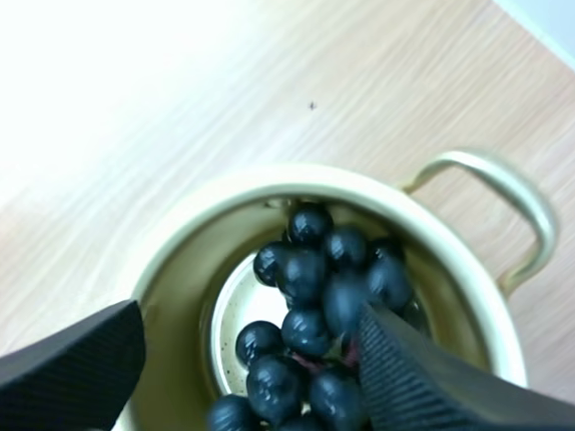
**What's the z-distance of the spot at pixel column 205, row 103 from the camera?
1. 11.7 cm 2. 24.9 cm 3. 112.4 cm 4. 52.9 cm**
2.

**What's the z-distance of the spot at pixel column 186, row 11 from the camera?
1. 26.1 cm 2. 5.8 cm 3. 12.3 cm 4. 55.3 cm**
1.

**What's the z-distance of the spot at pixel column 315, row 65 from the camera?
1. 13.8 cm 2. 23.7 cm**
2.

